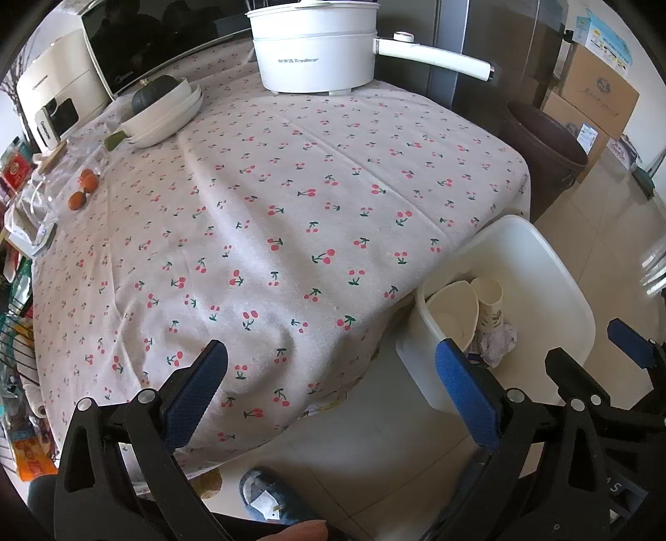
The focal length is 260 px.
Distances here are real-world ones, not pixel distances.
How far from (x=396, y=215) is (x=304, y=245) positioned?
84 mm

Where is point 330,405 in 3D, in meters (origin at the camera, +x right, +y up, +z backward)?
(-0.002, -0.180, -0.317)

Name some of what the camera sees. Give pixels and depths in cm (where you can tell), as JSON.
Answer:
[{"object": "cherry-print tablecloth", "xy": [291, 208], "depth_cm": 22.7}, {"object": "white electric pot", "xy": [316, 46]}]

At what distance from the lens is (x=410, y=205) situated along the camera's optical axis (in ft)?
0.723

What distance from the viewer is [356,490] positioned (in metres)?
0.349

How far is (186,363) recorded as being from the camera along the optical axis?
0.172m

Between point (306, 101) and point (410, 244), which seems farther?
point (306, 101)

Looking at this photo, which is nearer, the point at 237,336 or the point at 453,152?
the point at 237,336

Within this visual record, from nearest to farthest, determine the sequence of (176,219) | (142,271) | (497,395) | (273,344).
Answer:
(497,395), (273,344), (142,271), (176,219)

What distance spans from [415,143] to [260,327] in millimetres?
271

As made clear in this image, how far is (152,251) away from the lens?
9.06 inches

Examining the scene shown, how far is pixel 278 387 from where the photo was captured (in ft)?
0.606

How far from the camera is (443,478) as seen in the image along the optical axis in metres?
0.342

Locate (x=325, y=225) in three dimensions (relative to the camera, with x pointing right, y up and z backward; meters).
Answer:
(-0.005, 0.039, -0.214)

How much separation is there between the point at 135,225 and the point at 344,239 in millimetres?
265

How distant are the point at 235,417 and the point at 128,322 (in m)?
0.142

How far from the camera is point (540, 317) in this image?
30.0cm

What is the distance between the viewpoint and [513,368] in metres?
0.375
